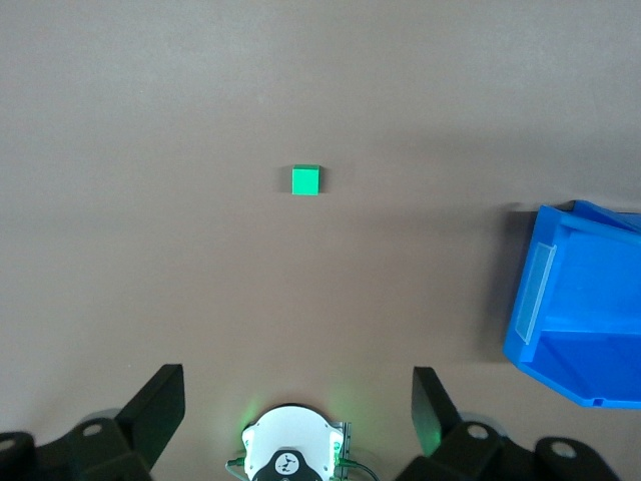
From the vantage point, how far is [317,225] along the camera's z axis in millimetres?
568

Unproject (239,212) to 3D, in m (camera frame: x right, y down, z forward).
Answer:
(-0.121, -0.046, 0.563)

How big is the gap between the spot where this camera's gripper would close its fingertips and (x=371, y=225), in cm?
42.0

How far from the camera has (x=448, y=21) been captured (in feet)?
1.54

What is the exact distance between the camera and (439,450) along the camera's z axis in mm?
97

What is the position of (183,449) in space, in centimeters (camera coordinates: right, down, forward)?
(-26.8, 39.2, 73.7)

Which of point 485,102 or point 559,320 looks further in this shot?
point 559,320

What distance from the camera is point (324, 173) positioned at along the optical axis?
54.1 centimetres

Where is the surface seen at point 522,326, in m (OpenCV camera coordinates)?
(0.290, 0.119, 0.563)

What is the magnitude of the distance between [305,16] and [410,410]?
25.19 inches

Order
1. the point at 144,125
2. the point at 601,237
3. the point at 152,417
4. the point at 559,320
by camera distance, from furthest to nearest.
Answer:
the point at 559,320
the point at 601,237
the point at 144,125
the point at 152,417

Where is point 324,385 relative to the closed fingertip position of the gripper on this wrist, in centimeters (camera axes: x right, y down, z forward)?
(1.1, 18.2, 50.9)

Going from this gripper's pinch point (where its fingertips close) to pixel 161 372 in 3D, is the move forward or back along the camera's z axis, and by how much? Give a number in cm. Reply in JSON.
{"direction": "back", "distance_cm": 2.3}

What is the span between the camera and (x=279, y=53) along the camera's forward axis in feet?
1.59

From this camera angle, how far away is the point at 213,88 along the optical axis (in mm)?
503

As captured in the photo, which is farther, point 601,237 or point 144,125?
point 601,237

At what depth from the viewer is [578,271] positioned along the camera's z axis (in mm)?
578

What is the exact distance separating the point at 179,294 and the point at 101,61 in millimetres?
340

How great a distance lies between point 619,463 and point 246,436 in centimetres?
69.8

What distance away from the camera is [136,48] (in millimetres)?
487

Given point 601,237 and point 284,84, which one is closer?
point 284,84

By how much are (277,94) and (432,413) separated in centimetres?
46.5

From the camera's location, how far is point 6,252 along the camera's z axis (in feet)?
1.94

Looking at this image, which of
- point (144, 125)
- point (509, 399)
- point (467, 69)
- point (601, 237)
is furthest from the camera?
point (509, 399)

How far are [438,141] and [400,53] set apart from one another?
0.12 m

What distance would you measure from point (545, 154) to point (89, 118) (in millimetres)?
619

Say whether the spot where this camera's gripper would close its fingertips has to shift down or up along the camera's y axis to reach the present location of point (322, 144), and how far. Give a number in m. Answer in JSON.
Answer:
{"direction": "up", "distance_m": 0.198}
